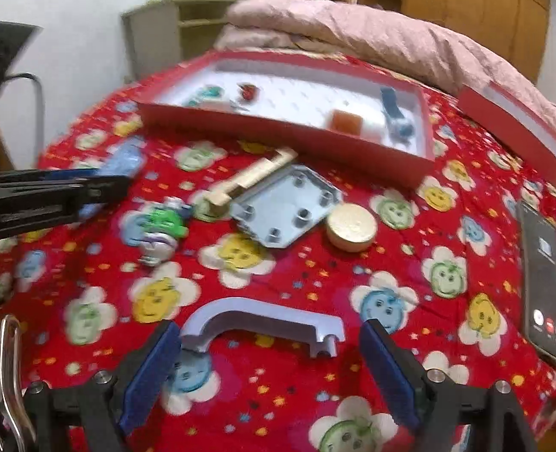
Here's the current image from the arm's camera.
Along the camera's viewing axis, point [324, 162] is 0.202 m out.
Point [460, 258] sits 0.149 m from the camera.
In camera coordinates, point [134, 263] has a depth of 0.145 m.
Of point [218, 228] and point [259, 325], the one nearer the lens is point [259, 325].
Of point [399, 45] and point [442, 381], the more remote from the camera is point [399, 45].
